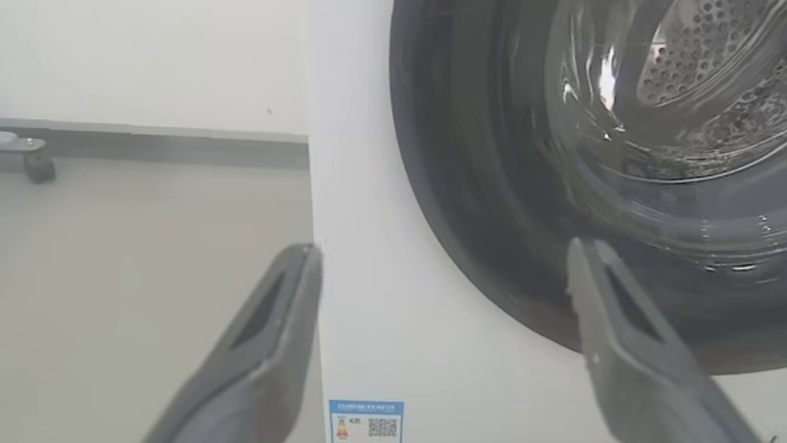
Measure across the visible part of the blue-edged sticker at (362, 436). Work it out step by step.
Actual span ≈ 6.7 cm
Edge pixels: (330, 436), (401, 436)
Span in the image = 401 - 330 = 71 px
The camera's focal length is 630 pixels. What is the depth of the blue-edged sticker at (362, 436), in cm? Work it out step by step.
Distance = focal length × actual span / span in the image = 630 × 6.7 / 71 = 59.5 cm
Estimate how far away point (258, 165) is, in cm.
120.7
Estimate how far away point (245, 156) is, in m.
1.197
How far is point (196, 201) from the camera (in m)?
1.085
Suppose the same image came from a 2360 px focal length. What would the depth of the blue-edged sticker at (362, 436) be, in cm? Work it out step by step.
Distance = focal length × actual span / span in the image = 2360 × 6.7 / 71 = 222.7 cm
